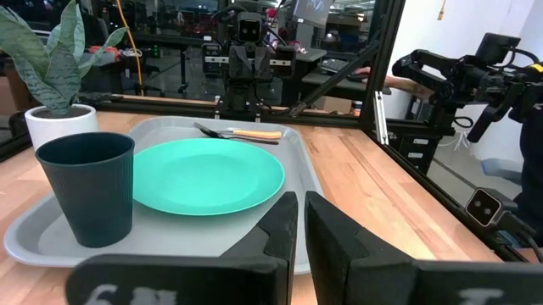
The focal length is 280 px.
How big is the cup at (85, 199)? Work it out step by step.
True span ~ 12.1 cm
Edges: (85, 133), (85, 246)
Span in the image = 246 - 133 = 113 px
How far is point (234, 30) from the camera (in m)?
0.571
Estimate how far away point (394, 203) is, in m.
0.448
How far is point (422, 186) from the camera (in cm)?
53.0
